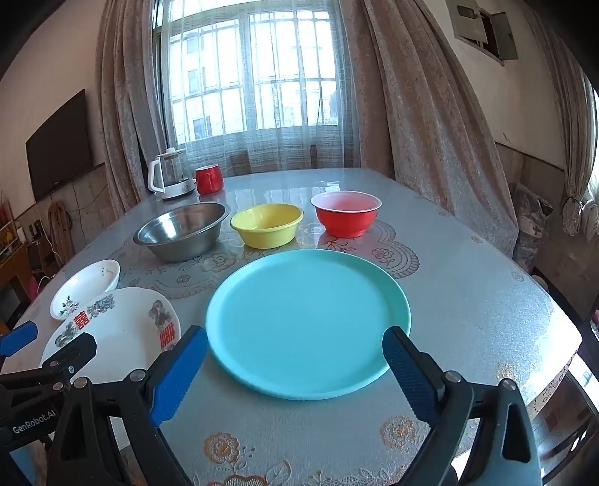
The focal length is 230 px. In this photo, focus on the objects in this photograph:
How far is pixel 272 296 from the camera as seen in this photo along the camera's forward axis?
0.254m

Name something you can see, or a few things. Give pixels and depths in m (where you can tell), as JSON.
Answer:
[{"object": "white electric kettle", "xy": [170, 174], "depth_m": 0.677}, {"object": "glass-topped table", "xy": [468, 299]}, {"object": "red bowl", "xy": [346, 217], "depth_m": 0.326}, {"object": "teal plate", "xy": [307, 322], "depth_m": 0.221}, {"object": "steel bowl", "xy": [184, 230]}, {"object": "small white floral plate", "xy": [86, 286]}]

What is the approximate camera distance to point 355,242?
353 mm

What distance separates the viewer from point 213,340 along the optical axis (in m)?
0.192

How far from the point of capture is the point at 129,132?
0.809 meters

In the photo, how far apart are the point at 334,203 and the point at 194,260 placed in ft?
0.864

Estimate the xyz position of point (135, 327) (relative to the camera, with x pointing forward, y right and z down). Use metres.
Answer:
(0.197, -0.172, 0.072)

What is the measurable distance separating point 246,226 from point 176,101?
1.198 metres

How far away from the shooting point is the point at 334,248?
1.115ft

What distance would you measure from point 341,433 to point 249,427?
6.6 centimetres

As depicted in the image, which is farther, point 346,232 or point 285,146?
point 285,146

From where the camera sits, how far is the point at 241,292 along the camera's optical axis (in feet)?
0.852

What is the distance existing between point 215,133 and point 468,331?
1.345 metres

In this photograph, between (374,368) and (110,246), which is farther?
(110,246)

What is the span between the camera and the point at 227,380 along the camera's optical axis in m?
0.168

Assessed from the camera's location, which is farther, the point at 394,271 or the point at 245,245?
the point at 245,245

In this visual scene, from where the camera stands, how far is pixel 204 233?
31.3cm

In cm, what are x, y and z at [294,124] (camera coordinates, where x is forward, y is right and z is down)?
(104.3, -0.3, -71.0)
